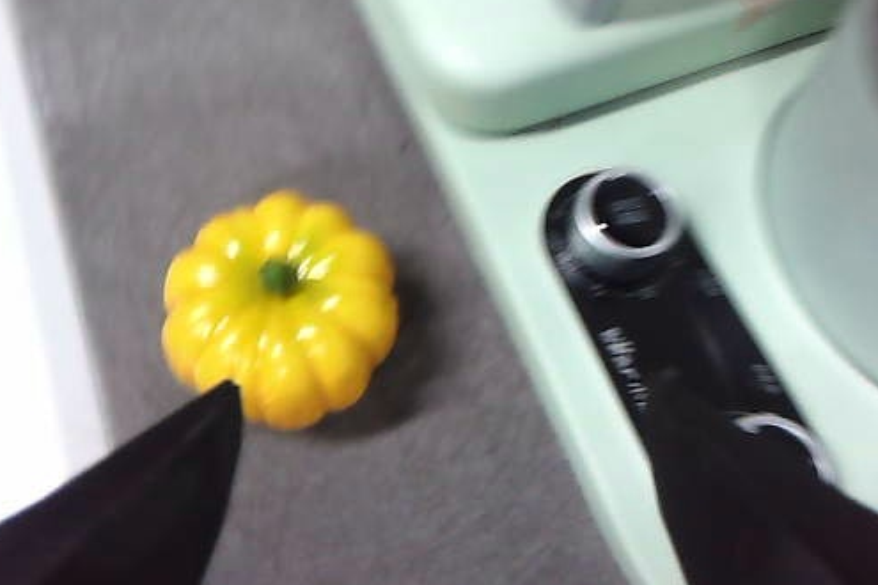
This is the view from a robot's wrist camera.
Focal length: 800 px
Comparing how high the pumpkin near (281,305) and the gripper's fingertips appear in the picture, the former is higher.
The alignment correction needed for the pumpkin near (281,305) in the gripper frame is 5.4 cm to the left and 5.1 cm down.
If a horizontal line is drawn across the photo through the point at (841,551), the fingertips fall above it.
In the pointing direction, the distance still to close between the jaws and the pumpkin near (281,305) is 13.0 cm.
